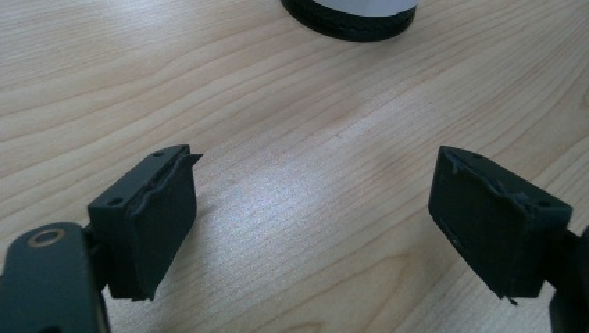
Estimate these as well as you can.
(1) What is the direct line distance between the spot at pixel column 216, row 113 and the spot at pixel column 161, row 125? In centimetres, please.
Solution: About 2 centimetres apart.
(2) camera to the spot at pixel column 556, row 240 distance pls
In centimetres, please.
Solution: 6 centimetres, roughly.
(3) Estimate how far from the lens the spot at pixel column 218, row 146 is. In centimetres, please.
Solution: Estimated at 12 centimetres.
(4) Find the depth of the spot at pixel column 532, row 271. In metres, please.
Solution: The spot at pixel column 532, row 271 sits about 0.07 metres away.
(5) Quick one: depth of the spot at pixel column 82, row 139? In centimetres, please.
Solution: Its depth is about 12 centimetres.
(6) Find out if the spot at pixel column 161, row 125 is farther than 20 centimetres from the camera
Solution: no
